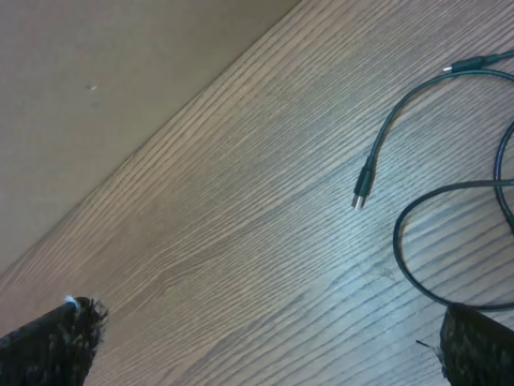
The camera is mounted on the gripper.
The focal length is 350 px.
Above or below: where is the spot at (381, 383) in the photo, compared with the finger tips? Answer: below
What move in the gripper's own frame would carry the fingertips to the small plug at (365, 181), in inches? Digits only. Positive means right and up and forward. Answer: [+3.3, -2.2, +9.1]
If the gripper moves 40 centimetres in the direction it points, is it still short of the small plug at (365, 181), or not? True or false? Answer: false
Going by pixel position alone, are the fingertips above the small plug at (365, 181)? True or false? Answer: false
